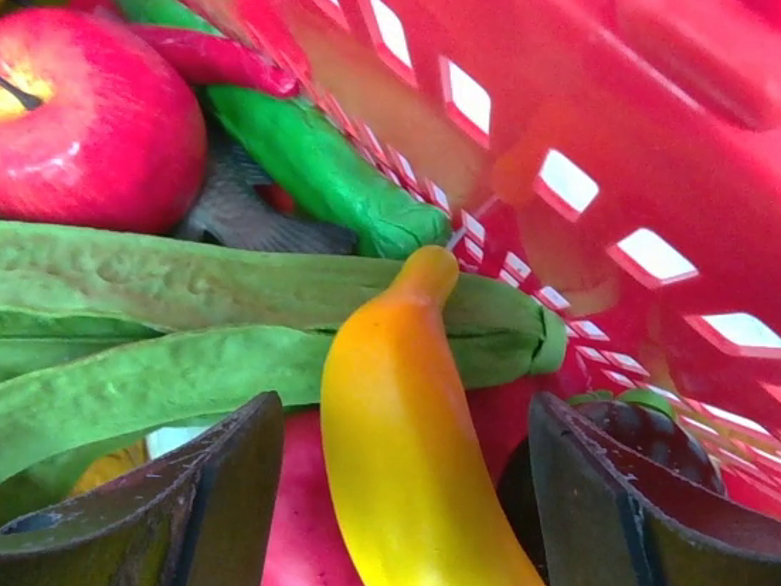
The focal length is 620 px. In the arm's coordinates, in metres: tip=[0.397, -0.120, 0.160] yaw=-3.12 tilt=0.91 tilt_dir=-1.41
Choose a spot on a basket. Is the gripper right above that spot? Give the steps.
Basket: at (729, 176)
Going straight down, the gripper lands at: (406, 403)
Gap right in the image ~ 0.049 m
Gap up in the image ~ 0.030 m
Image right, in the arm's axes = (cos(yaw), sin(yaw)) = (cos(-3.12), sin(-3.12)) = (-1.000, -0.022)
Image up, in the arm's axes = (-sin(yaw), cos(yaw)) = (0.022, -1.000)
Move = gap right * image right + gap up * image up = 0.049 * (-1.000, -0.022) + 0.030 * (0.022, -1.000) = (-0.048, -0.031) m
Goal = tip + move = (0.397, -0.120) + (-0.048, -0.031) = (0.349, -0.151) m
Distance to move = sqrt((-0.048)**2 + (-0.031)**2) = 0.057 m
Lined up (within 0.02 m)? 0.057 >= 0.02, so no
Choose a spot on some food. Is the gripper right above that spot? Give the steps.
Food: at (74, 122)
Going straight down, the gripper lands at: (406, 403)
Gap right in the image ~ -0.105 m
Gap up in the image ~ 0.081 m
Image right, in the arm's axes = (cos(yaw), sin(yaw)) = (cos(-3.12), sin(-3.12)) = (-1.000, -0.022)
Image up, in the arm's axes = (-sin(yaw), cos(yaw)) = (0.022, -1.000)
Move = gap right * image right + gap up * image up = -0.105 * (-1.000, -0.022) + 0.081 * (0.022, -1.000) = (0.107, -0.079) m
Goal = tip + move = (0.397, -0.120) + (0.107, -0.079) = (0.504, -0.199) m
Distance to move = sqrt(0.107**2 + (-0.079)**2) = 0.133 m
Lined up (within 0.02 m)? 0.133 >= 0.02, so no
